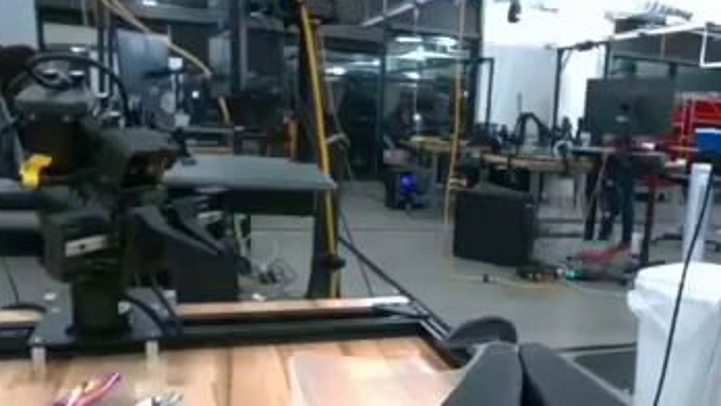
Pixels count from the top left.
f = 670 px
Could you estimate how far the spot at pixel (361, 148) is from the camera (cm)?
572 centimeters
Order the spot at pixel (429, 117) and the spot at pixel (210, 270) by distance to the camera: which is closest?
The spot at pixel (210, 270)
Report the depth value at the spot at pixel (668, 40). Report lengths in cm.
502 centimeters
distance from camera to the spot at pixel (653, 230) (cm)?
461 centimeters
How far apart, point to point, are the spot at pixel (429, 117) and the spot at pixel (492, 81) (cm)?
59 centimeters
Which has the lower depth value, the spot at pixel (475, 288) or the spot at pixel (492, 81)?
The spot at pixel (475, 288)
